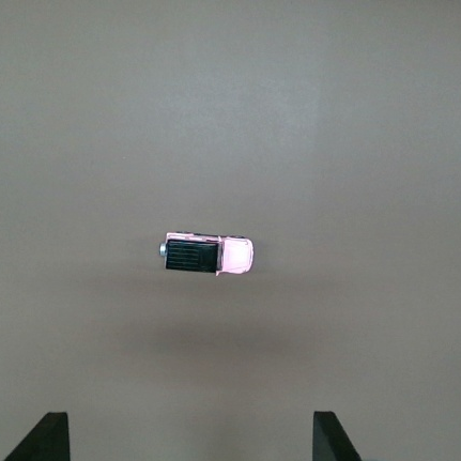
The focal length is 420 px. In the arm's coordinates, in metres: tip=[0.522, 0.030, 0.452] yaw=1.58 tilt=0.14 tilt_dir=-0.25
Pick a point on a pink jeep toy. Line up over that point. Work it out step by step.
Pink jeep toy: pixel (208, 255)
Where the gripper would land: (222, 234)
Gap right in the image ≈ -0.019 m
Gap up in the image ≈ -0.023 m
Image right, in the arm's axes = (cos(yaw), sin(yaw)) = (cos(1.58), sin(1.58)) = (-0.009, 1.000)
Image up, in the arm's axes = (-sin(yaw), cos(yaw)) = (-1.000, -0.009)
Move = gap right × image right + gap up × image up = -0.019 × (-0.009, 1.000) + (-0.023) × (-1.000, -0.009) = (0.023, -0.019) m
Target = tip + move = (0.522, 0.030) + (0.023, -0.019) = (0.545, 0.011) m
Distance to move = √(0.023² + (-0.019)²) = 0.030 m
Lined up to begin with (within 0.02 m)? 0.030 ≥ 0.02, so no
